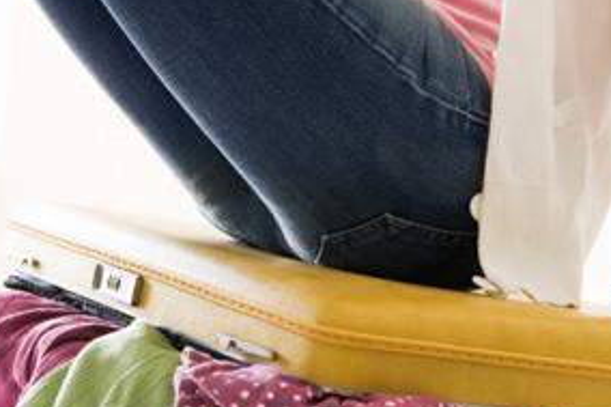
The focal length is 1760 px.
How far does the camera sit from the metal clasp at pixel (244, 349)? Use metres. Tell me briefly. Looks like 1.43 metres.
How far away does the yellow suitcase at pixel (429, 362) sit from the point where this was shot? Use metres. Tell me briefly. The yellow suitcase at pixel (429, 362) sits about 1.37 metres away.
